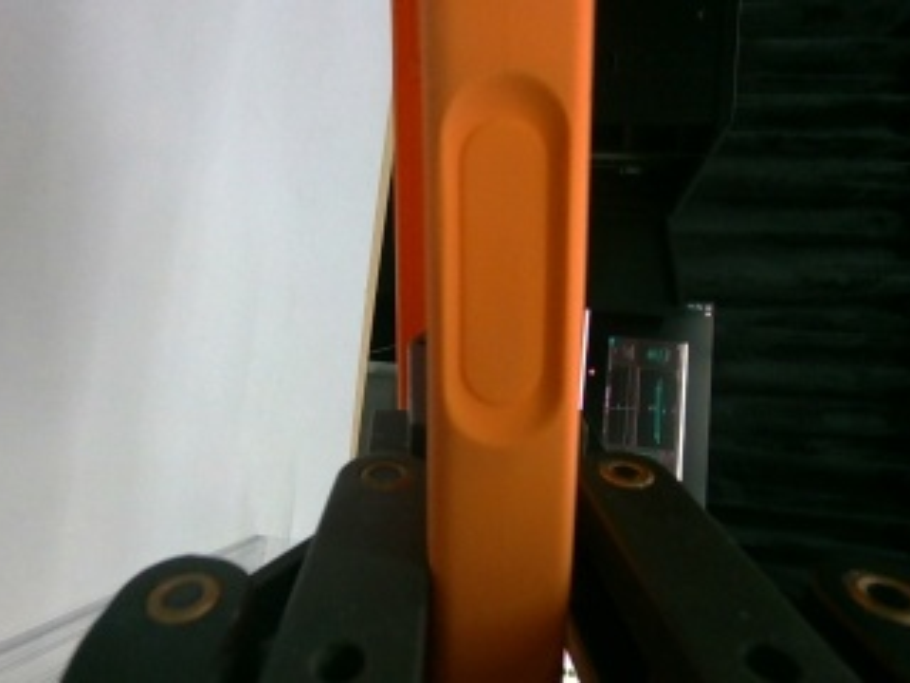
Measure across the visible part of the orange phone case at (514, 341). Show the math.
Actual size ~ 1.3 cm
Edges: (430, 341), (578, 341)
Apparent size = 578 - 430 = 148 px
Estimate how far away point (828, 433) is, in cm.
192.0
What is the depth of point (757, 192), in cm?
203.2
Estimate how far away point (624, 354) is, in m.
1.66
